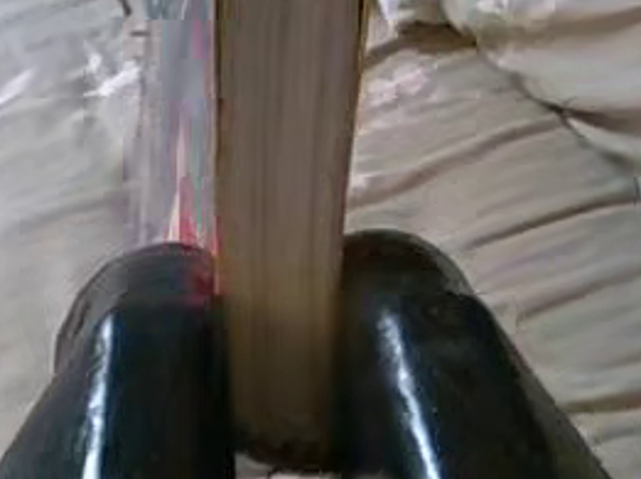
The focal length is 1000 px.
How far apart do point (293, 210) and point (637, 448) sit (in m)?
0.394

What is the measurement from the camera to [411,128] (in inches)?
25.59

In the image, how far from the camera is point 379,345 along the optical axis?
0.074 m

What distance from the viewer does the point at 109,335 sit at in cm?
7.0

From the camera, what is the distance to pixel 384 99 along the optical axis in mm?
681

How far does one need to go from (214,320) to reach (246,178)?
12mm

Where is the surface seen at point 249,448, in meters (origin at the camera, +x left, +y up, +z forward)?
(0.007, -0.019, 0.086)

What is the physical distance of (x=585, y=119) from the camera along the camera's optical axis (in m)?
0.579

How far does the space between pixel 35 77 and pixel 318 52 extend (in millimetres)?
754

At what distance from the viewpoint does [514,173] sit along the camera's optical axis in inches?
23.49

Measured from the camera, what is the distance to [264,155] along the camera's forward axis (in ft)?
0.255

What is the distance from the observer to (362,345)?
0.076m

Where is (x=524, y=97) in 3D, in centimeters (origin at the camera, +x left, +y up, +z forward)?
(-12.9, 9.1, 64.5)

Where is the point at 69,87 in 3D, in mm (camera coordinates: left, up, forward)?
(201, 120, 764)

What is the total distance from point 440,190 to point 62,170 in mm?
272

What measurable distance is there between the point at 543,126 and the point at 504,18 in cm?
7.3

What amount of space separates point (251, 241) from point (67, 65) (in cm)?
74.8

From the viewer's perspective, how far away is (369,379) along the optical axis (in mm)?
74
